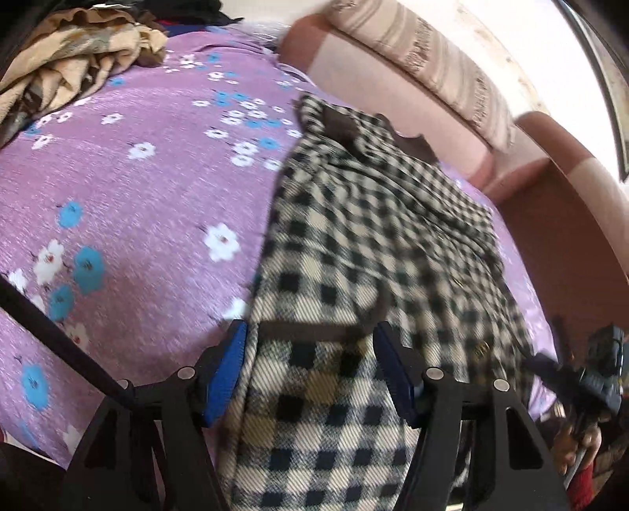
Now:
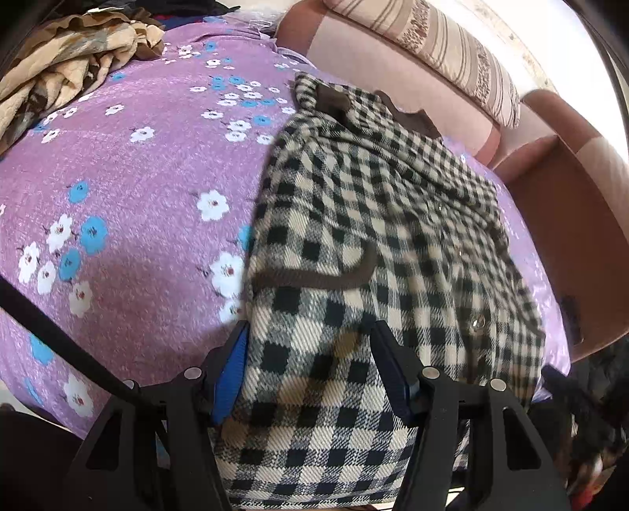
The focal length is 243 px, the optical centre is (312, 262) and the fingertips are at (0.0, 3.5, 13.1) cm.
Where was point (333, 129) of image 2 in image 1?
[341, 157]
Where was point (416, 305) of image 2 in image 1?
[426, 343]
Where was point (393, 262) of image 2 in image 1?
[403, 300]
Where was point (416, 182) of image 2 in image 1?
[419, 213]
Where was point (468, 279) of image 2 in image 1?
[472, 310]
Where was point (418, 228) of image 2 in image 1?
[426, 264]
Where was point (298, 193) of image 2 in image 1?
[311, 233]
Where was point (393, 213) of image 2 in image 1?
[401, 248]
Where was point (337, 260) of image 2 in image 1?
[353, 302]
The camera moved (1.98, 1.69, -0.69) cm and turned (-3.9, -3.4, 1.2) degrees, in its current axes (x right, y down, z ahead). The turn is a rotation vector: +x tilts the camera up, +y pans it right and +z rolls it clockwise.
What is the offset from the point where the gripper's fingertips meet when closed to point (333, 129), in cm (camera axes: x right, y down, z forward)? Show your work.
Match in image 1: (341, 157)
Lens distortion: large, but it mostly cancels out here
With the camera's turn undone = (341, 157) rotated by (3.9, 3.4, -1.2) degrees = (354, 135)
Shift in x = 354 - 333 = 21 px
Pixels from centre = 354 - 312 = 42 px
Depth = (focal length × move right - pixels from centre × move ahead) / shift = (243 × 1.98 - 42 × (-0.69)) / 21 = (481.14 - (-28.98)) / 21 = 510.12 / 21 = 24.3 cm
Right of the camera ≈ 2.4 cm
Down from the camera ≈ -15.0 cm
From the fingertips = (right, down, depth) - fingertips = (2.4, -15.0, 24.3) - (0.0, 3.5, 13.1) = (2.4, -18.5, 11.2) cm
Between the fingers? no
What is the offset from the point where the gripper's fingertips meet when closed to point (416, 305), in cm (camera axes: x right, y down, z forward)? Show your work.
Match in image 1: (426, 343)
Lens distortion: too large to triangulate
Depth by eye ≈ 16.9 cm
Right of the camera ≈ 7.8 cm
Down from the camera ≈ 3.2 cm
From the fingertips = (right, down, depth) - fingertips = (7.8, 3.2, 16.9) - (0.0, 3.5, 13.1) = (7.8, -0.3, 3.8) cm
Between the fingers? no
